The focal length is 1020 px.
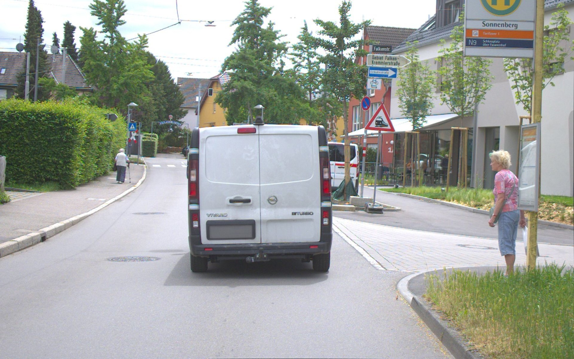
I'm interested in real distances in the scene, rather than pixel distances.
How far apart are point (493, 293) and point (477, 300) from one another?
17 centimetres

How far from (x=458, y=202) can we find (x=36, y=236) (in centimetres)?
1732

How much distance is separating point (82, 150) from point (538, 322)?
2701cm

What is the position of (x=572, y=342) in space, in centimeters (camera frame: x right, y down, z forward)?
(198, 114, 705)

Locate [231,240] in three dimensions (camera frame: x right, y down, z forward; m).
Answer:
(-0.66, 0.78, 12.58)

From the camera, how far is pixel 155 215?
84.0 feet

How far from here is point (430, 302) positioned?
10244 mm

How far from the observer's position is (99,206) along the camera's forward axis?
90.9 ft

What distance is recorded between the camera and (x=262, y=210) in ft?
41.1

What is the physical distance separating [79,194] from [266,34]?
1848 inches

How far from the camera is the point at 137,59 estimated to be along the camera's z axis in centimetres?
7697

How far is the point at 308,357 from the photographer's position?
8.04 m

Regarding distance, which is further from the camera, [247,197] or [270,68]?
[270,68]

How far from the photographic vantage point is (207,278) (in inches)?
521

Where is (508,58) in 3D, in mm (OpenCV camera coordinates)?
(2290, -1192, 10514)

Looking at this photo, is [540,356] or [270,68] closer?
[540,356]

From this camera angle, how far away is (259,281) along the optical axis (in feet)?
42.1

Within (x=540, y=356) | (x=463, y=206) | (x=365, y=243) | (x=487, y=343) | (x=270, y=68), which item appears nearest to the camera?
(x=540, y=356)

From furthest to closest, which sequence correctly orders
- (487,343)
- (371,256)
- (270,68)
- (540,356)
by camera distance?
(270,68)
(371,256)
(487,343)
(540,356)

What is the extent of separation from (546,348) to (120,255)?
1036cm

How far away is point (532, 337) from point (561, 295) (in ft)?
5.52

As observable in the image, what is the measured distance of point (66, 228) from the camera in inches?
811

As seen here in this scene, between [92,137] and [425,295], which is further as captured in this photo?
[92,137]
